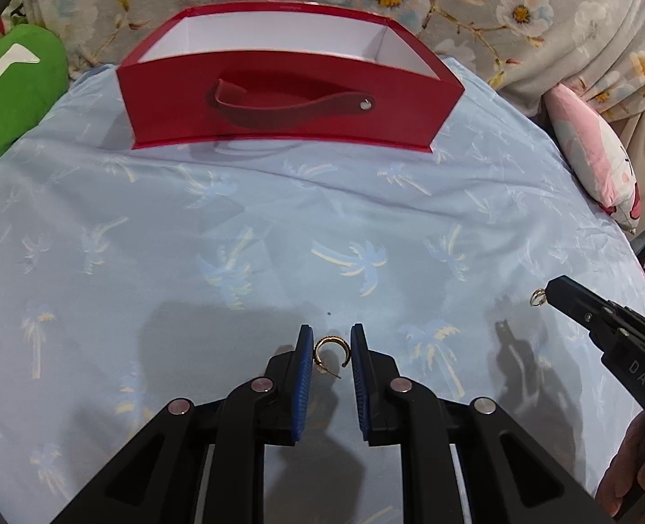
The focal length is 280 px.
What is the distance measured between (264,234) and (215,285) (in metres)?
0.047

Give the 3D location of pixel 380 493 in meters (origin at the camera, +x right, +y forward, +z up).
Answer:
(0.028, 0.101, -0.118)

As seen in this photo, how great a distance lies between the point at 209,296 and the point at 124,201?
0.116m

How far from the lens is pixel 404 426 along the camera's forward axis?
0.064 metres

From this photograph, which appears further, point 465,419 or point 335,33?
point 335,33

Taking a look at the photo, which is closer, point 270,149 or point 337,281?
point 337,281

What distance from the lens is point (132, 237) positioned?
15.7cm

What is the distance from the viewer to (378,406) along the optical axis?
0.233ft

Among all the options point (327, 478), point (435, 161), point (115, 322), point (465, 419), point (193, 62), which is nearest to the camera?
point (465, 419)

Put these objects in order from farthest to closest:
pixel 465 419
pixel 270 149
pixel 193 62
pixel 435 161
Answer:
pixel 435 161 > pixel 270 149 > pixel 193 62 > pixel 465 419

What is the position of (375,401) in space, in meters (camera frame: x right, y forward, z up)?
(0.015, 0.073, -0.041)

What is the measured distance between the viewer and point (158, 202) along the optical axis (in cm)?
17.6

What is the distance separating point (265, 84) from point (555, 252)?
0.348 meters

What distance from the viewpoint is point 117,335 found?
4.77 inches

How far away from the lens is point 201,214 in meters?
0.176

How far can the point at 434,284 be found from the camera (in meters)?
0.178

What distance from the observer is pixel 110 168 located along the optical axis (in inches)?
7.39

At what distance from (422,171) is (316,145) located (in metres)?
0.108

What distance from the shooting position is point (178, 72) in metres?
0.160

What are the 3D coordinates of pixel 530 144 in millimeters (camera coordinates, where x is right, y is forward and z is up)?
(434, 417, 248)

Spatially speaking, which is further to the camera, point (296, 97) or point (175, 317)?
point (296, 97)

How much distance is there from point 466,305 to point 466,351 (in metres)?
0.034

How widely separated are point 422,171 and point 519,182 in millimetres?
182
